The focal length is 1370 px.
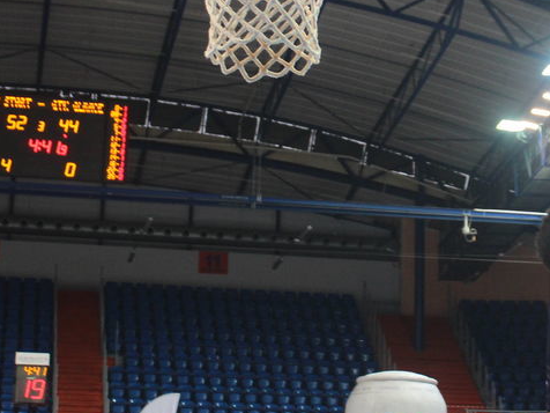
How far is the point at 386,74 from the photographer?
2435cm

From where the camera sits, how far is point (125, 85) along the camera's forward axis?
26762mm

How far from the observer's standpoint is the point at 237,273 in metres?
32.7

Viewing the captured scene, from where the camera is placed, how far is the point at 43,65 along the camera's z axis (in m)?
26.1

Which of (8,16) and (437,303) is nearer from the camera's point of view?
(8,16)

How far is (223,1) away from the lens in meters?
9.17

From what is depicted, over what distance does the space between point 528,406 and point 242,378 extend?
5.84 metres

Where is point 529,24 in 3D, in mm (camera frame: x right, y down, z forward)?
(3985, -2838, 21095)

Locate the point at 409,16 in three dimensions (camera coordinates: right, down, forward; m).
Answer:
(2.12, -3.00, 21.50)

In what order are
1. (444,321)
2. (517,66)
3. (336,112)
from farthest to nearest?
1. (444,321)
2. (336,112)
3. (517,66)

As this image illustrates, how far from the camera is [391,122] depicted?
26415 millimetres

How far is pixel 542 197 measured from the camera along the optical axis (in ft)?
82.7

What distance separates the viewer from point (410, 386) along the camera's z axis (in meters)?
10.5

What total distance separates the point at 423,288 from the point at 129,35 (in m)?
10.7

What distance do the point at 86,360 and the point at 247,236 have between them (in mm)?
4996

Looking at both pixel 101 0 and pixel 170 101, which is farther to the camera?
pixel 170 101

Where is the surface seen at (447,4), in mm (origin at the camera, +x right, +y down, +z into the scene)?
(2720, -3196, 21384)

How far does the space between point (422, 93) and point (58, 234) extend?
35.1 feet

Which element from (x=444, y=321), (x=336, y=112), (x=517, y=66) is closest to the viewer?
(x=517, y=66)

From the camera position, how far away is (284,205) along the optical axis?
2381cm

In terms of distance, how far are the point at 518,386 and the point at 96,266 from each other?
10.2m

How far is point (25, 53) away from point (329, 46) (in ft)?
19.2
